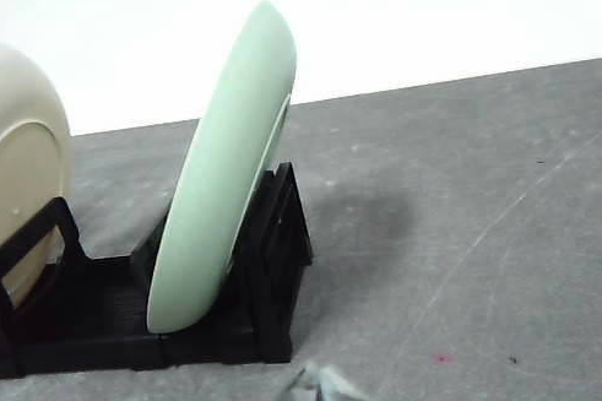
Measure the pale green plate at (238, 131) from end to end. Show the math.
Real size: about 17.3 cm
Endpoints: (160, 332), (282, 19)
Size in pixels = sqrt((282 - 160)^2 + (332 - 19)^2) = 336 px
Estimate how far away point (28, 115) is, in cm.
33.5
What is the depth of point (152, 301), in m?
0.266
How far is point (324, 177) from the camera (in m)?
0.534
